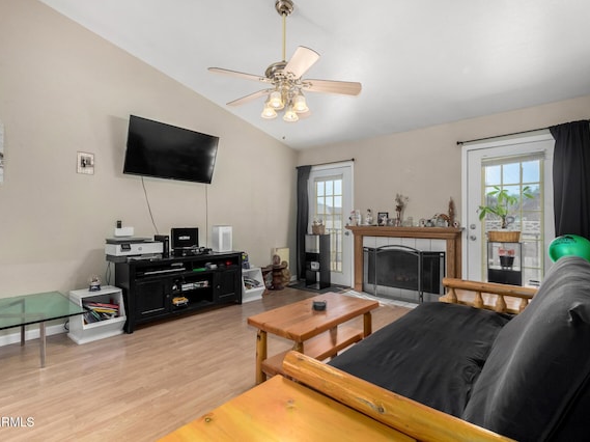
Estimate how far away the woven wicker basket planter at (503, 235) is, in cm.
329.1
